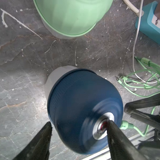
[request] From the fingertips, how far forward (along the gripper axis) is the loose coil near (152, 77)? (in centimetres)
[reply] The approach-axis offset between the TCP and the loose coil near (152, 77) is 18.6cm.
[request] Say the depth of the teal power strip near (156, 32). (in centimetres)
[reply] Looking through the camera, the teal power strip near (156, 32) is about 22.0cm away.
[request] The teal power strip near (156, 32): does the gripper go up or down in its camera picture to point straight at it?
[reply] The gripper, to aim squarely at the teal power strip near (156, 32), must move in the image up.
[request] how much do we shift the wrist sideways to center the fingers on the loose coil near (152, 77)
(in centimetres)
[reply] The lateral shift required before the jaws line up with the loose coil near (152, 77) is 22.9cm right.
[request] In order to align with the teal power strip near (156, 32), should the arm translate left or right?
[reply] With respect to the fingers, the teal power strip near (156, 32) is located on the right.
